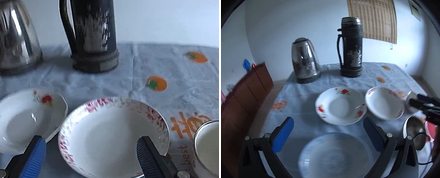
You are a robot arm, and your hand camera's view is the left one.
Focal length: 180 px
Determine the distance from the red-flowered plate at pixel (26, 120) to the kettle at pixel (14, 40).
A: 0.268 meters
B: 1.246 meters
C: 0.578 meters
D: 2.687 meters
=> A
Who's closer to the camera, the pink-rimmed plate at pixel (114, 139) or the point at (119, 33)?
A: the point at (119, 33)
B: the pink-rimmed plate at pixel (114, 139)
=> B
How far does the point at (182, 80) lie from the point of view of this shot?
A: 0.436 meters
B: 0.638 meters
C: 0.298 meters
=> A
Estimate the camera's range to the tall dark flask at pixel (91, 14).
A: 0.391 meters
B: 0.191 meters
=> A
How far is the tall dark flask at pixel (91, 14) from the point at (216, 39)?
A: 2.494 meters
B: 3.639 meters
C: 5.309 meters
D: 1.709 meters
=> D
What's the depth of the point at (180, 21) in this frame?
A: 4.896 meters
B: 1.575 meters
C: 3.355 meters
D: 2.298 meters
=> B
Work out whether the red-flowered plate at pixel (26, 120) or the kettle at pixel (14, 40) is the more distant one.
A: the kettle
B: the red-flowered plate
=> A
